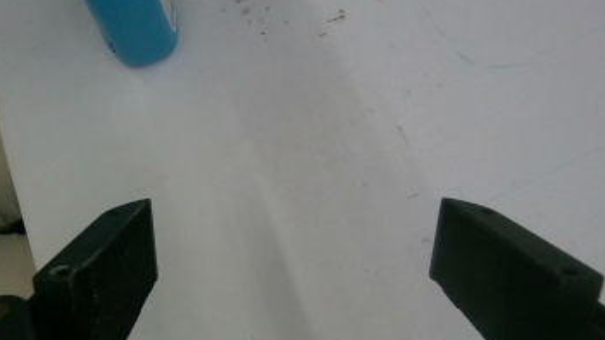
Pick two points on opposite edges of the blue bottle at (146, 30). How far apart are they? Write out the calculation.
Physical size ~ 4.5 cm
Opposite edges: (102, 30), (176, 30)
Size in the image = 176 - 102 = 74 px
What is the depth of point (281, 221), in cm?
22.3
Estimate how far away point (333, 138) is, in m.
0.237
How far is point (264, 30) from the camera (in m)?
0.260
